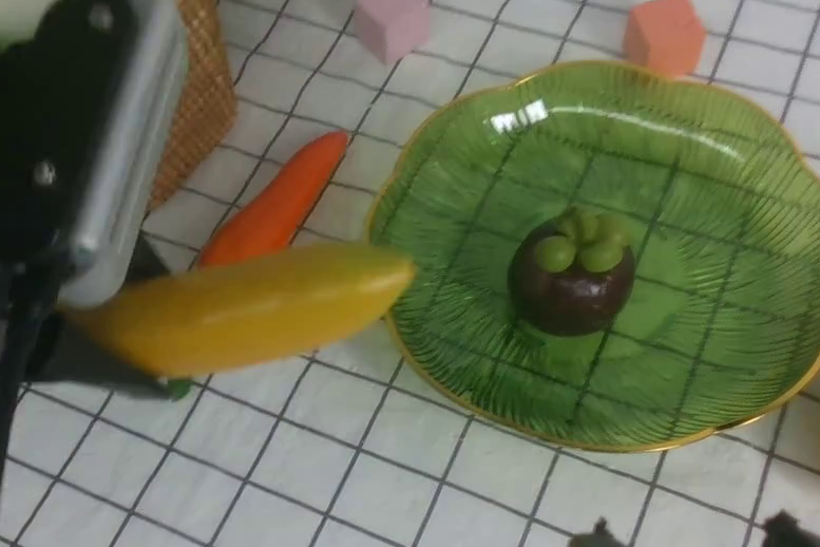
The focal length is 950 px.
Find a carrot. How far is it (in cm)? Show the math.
Location: (260, 230)
Edge pixels: (264, 190), (300, 226)
Size in pixels = sqrt((300 - 264)**2 + (226 - 190)**2) = 51 px
Physical size ~ 3.0 cm
Depth = focal length * physical size / size in pixels = 950 * 3.0 / 51 = 55.9 cm
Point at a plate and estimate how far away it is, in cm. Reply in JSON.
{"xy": [603, 137], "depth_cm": 57.9}
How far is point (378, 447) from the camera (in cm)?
50.7
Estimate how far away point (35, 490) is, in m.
0.516
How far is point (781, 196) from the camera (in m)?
0.531
